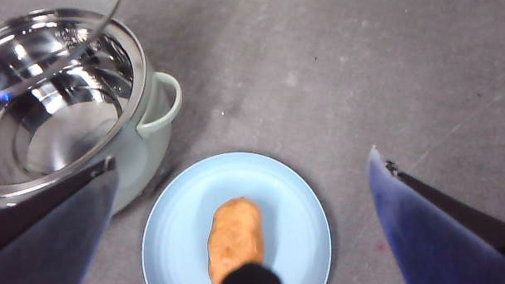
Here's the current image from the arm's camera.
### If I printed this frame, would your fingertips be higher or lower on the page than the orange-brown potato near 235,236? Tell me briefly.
In the frame, the fingertips appear higher than the orange-brown potato near 235,236.

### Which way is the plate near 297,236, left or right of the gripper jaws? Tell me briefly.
Easy: right.

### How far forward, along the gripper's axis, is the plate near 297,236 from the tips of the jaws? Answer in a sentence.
The plate near 297,236 is 22.0 cm ahead.

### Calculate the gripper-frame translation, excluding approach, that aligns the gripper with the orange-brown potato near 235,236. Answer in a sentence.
Adjust 0.9 cm left and 19.3 cm down.

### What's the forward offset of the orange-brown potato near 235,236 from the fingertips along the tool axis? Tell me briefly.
About 18.0 cm, forward only.

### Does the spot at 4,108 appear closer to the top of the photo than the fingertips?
Yes.

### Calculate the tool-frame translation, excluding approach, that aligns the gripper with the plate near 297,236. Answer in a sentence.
The gripper should go 5.9 cm right and 22.9 cm down.

